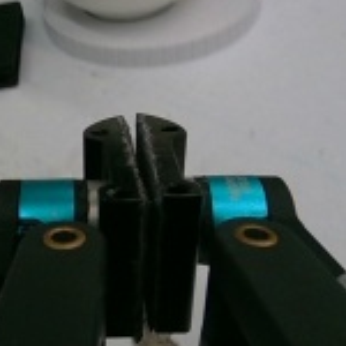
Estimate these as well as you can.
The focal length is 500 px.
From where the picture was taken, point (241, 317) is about 69 mm away.
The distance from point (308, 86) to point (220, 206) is 251 mm.
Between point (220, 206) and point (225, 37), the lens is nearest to point (220, 206).
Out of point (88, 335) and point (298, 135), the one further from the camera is point (298, 135).
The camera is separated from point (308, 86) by 325 mm.
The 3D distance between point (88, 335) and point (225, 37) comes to 322 mm.
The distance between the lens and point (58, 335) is 54 mm.
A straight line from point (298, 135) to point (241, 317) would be 237 mm long.
